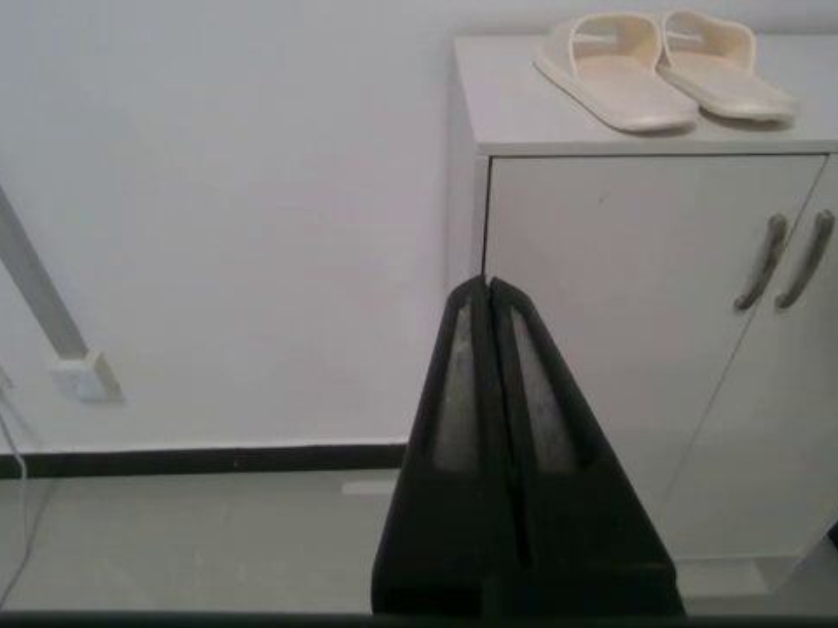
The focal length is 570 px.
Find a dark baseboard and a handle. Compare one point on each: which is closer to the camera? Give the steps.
Dark baseboard: at (325, 456), depth ≈ 112.0 cm
Handle: at (779, 224), depth ≈ 48.4 cm
Depths: 48.4 < 112.0
Closer to the camera: handle
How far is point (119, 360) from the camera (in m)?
0.943
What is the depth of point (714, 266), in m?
0.515
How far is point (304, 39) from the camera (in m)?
0.662
